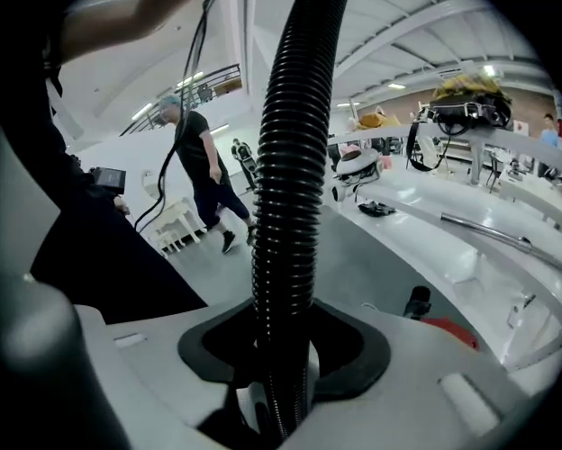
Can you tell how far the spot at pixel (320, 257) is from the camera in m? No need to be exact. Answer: 1.0
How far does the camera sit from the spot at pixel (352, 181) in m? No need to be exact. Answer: 1.0
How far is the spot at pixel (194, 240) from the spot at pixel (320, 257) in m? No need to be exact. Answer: 2.2
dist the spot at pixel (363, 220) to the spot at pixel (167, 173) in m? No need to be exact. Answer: 3.0
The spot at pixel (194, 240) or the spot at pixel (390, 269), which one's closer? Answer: spot at pixel (390, 269)
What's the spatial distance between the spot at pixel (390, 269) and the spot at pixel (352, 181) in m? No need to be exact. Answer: 0.7
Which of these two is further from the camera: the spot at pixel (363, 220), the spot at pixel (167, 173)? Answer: spot at pixel (167, 173)
